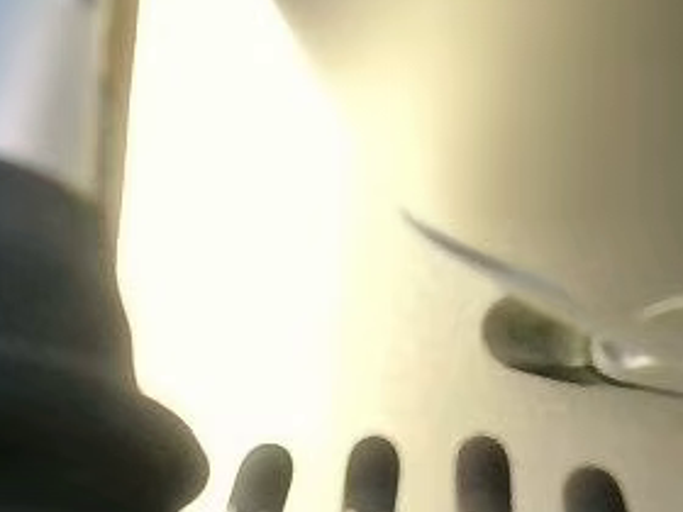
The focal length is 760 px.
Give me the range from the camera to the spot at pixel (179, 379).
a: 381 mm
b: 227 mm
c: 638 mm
c
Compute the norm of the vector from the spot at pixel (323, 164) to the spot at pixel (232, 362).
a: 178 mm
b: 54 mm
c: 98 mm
a
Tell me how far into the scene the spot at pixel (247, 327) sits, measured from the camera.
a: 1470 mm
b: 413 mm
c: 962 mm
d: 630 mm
d
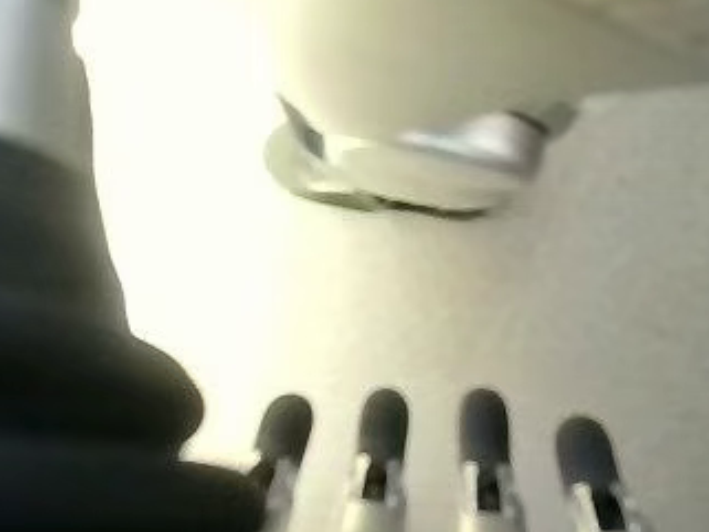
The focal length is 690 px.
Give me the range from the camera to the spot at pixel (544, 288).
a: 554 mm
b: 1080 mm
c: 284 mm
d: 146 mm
a
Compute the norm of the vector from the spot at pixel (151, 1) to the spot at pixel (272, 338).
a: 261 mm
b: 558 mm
a
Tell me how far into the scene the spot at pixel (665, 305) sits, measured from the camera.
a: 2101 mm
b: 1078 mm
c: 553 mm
c
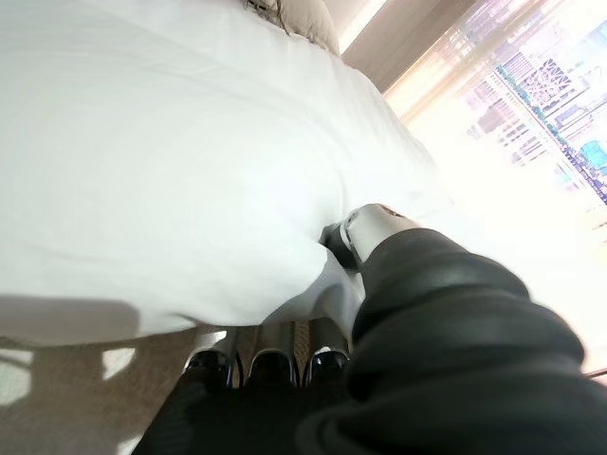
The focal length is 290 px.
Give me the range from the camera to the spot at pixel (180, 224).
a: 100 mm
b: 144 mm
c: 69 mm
a
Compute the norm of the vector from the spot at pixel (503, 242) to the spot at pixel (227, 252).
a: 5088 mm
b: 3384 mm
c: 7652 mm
b
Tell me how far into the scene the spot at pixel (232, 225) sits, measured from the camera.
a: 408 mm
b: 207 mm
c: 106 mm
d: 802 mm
c
